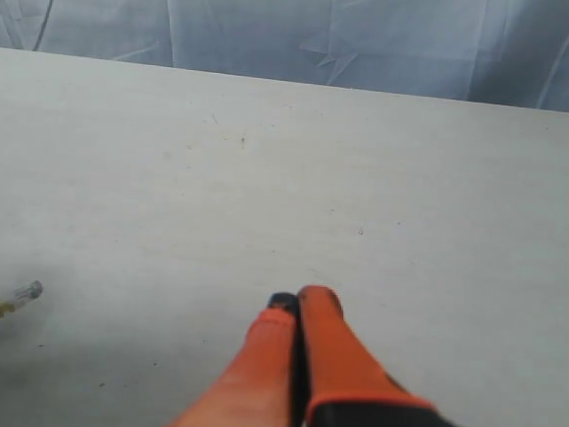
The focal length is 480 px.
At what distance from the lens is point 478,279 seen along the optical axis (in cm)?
38.4

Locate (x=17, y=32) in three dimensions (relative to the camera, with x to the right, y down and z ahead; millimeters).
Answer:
(-446, -303, 820)

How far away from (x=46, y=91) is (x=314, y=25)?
387 millimetres

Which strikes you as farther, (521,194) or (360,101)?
(360,101)

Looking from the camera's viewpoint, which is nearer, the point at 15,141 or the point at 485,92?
the point at 15,141

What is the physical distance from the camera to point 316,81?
786 mm

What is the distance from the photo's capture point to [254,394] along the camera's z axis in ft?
0.25

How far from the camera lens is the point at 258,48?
769mm

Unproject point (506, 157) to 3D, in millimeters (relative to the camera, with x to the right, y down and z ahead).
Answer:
(250, -63, 544)

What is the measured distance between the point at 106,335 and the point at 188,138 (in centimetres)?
25.8

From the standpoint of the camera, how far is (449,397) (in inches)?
11.87

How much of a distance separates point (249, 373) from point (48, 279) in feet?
1.03

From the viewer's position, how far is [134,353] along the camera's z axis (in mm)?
309

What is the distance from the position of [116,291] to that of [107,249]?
45 millimetres

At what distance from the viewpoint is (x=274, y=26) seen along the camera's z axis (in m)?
0.74

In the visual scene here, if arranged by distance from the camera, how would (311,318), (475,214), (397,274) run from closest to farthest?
1. (311,318)
2. (397,274)
3. (475,214)

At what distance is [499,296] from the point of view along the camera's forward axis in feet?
1.22

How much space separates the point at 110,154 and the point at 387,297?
30.0 cm

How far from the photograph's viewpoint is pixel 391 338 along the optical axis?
0.33 m

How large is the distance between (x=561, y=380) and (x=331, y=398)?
30.9cm

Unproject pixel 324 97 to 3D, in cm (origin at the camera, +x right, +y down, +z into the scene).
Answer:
(5.3, -15.3, 63.3)

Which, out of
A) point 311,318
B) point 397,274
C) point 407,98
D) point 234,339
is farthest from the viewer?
point 407,98

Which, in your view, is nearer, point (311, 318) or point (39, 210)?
point (311, 318)
